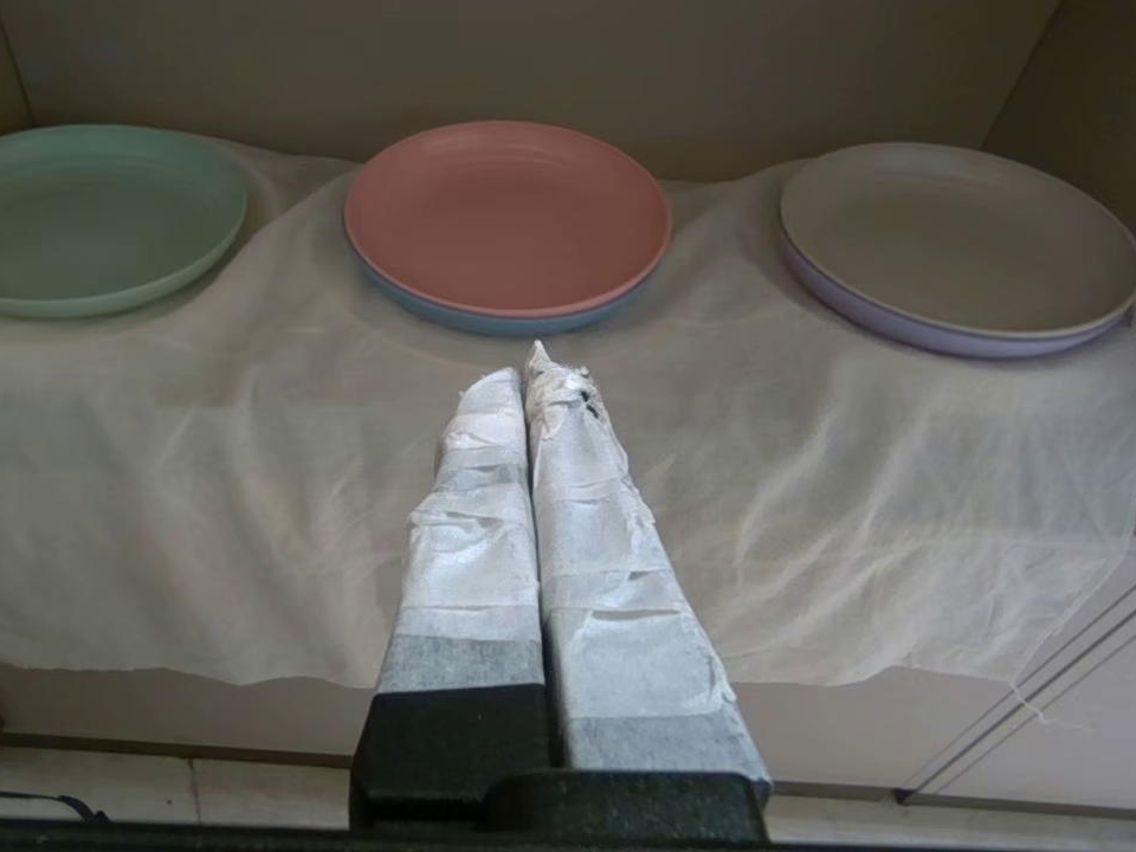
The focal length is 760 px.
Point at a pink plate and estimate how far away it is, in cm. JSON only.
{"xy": [508, 214], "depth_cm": 49.9}
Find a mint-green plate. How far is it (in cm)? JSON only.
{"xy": [65, 220], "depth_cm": 47.8}
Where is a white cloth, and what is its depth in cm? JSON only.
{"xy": [144, 475], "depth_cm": 40.8}
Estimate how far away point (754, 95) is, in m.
0.60
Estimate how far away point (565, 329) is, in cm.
41.8
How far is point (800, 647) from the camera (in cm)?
47.9
